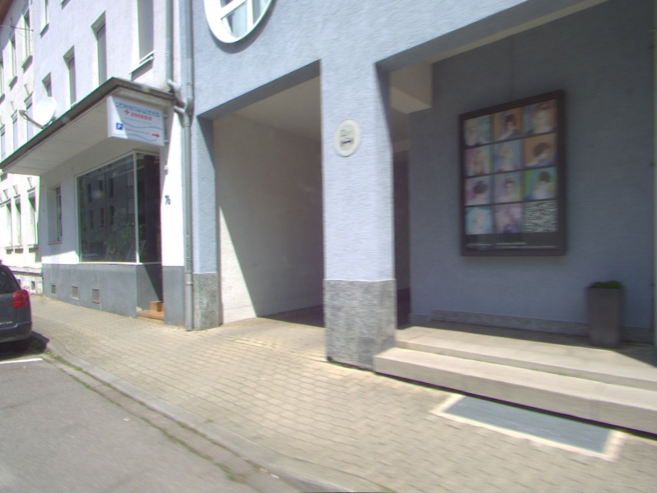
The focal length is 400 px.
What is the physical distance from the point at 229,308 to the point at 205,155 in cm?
279

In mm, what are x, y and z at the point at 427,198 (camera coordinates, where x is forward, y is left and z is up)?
(5979, -1485, 685)

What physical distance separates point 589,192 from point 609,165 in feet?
1.10

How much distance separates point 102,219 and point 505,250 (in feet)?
33.9

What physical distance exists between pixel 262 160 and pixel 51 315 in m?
6.08

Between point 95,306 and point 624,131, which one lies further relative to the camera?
point 95,306

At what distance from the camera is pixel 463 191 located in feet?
17.7

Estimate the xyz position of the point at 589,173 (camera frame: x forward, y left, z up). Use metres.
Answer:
(4.54, -3.01, 0.81)

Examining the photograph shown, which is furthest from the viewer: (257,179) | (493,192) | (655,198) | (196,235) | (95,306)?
(95,306)

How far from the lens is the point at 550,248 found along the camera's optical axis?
4.68m

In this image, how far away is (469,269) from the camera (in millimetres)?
5540

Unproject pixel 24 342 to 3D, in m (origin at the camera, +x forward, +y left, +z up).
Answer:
(6.64, 4.85, -1.48)

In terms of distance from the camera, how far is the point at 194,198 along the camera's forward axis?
286 inches

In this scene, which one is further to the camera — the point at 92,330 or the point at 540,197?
the point at 92,330

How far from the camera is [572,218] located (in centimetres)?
464

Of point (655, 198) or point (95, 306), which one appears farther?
point (95, 306)

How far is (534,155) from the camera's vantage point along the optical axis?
15.9ft

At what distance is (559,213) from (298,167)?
610 cm

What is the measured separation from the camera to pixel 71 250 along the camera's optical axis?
11.9 meters

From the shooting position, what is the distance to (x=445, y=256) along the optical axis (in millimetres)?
5784

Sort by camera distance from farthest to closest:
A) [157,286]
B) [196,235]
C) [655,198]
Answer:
[157,286]
[196,235]
[655,198]

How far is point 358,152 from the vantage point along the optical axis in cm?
467

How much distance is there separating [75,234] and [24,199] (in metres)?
7.04
